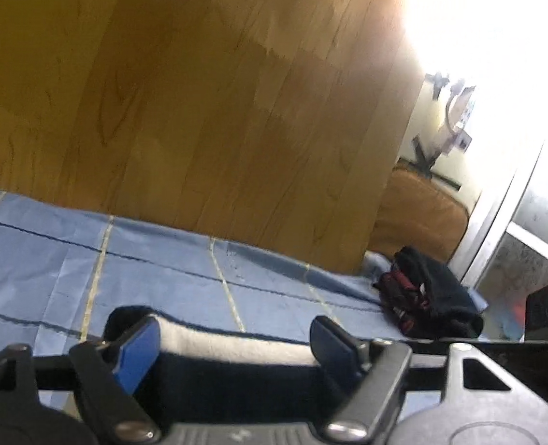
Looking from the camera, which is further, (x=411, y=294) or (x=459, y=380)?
(x=411, y=294)

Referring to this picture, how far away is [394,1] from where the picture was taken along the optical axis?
52.2 centimetres

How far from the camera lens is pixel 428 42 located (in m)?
0.580

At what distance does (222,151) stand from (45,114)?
0.863ft

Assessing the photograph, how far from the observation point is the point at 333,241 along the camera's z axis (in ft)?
2.118

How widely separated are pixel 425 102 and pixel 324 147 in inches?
10.09

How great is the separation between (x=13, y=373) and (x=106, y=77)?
1.479ft

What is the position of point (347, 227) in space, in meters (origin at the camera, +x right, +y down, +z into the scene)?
(0.133, 0.008, 0.646)

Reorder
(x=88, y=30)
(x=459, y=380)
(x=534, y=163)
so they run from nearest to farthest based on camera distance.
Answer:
(x=459, y=380) → (x=88, y=30) → (x=534, y=163)

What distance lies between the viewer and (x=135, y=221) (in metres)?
0.479

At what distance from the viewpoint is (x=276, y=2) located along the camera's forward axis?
1.503 feet

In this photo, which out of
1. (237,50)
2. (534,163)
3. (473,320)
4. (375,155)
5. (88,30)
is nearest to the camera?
(88,30)

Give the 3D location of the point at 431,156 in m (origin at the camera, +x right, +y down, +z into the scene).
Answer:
(0.328, -0.138, 0.687)

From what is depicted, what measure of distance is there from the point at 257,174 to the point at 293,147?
2.80 inches

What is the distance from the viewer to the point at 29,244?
0.321 m

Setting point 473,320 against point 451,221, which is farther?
point 451,221

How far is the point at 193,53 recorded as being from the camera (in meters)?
0.450

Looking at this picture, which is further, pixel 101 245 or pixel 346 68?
pixel 346 68

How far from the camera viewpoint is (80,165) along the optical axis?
0.443m

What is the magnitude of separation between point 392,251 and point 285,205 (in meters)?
0.277

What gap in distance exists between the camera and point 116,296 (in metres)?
0.320

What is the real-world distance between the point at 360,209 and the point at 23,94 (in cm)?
58.1

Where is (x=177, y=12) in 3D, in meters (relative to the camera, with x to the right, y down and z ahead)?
(-0.126, -0.289, 0.419)
